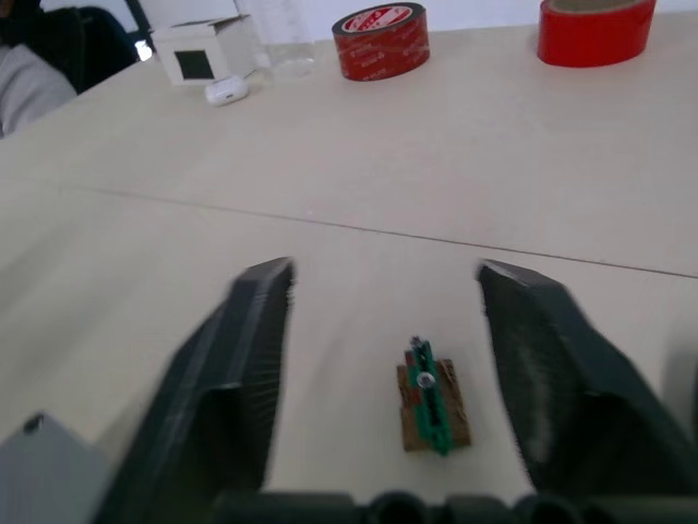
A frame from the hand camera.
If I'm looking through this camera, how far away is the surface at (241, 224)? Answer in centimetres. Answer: The depth is 31.9 cm.
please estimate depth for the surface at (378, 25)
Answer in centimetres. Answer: 49.1 cm or so.
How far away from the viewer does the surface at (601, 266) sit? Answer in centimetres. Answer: It's 21.3 cm away.
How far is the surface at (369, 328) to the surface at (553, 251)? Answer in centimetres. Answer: About 10.8 cm, straight-line.
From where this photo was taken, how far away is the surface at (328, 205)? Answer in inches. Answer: 12.2 in, roughly.
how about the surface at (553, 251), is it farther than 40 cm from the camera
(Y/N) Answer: N
